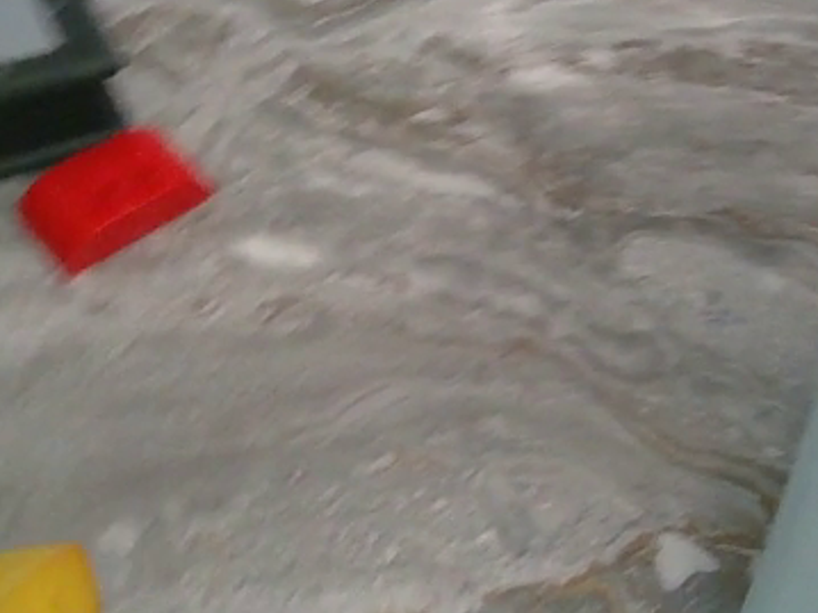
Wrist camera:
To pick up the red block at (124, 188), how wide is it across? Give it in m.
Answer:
approx. 0.036m
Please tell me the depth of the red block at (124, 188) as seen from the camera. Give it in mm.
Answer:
approx. 318mm
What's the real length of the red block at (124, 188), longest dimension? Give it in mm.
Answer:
approx. 57mm
